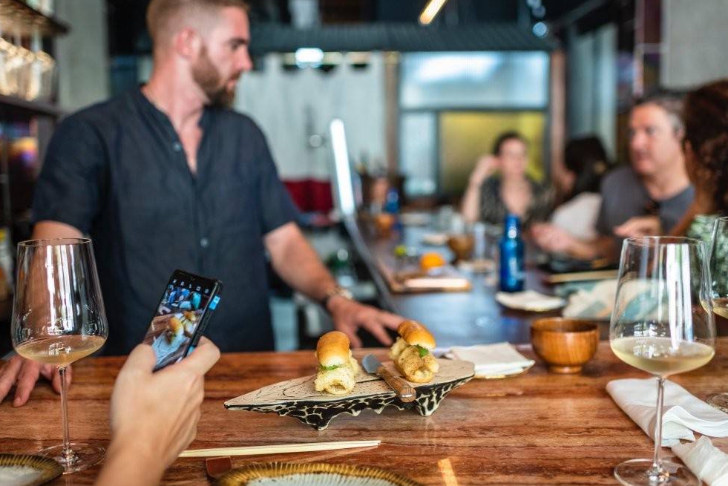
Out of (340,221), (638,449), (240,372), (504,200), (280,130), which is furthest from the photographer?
(280,130)

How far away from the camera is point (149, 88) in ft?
7.56

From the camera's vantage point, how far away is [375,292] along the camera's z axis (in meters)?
4.04

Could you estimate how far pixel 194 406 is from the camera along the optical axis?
83 centimetres

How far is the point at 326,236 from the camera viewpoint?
8936 mm

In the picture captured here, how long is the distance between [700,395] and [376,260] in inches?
86.7

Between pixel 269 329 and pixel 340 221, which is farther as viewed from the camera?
pixel 340 221

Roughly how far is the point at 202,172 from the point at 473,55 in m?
6.66

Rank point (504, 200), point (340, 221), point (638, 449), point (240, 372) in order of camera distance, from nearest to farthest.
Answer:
point (638, 449) → point (240, 372) → point (504, 200) → point (340, 221)

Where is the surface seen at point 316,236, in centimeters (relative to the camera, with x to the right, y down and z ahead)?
(-58, -8, 884)

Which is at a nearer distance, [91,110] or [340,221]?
[91,110]

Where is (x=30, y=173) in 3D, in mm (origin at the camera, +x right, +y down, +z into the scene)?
(-1939, -402, 4184)

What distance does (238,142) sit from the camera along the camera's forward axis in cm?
239

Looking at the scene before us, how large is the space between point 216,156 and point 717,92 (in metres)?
1.57

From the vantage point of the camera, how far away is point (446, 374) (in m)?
1.15

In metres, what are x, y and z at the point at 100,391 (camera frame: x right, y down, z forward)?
(-0.48, 0.27, 1.31)

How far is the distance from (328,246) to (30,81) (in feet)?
18.9

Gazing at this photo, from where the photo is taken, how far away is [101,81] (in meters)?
5.94

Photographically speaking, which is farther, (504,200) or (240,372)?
(504,200)

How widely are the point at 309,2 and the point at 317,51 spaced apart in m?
3.18

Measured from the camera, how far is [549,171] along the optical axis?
8.56m

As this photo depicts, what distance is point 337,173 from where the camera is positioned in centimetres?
617

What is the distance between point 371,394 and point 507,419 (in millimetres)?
230
